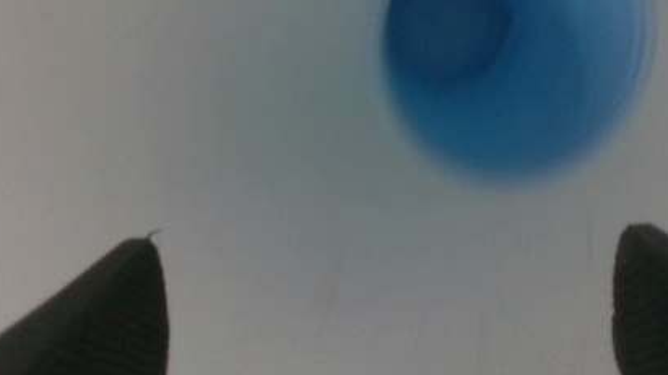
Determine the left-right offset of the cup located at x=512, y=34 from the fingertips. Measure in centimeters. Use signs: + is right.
4.4

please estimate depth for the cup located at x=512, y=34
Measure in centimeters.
24.0

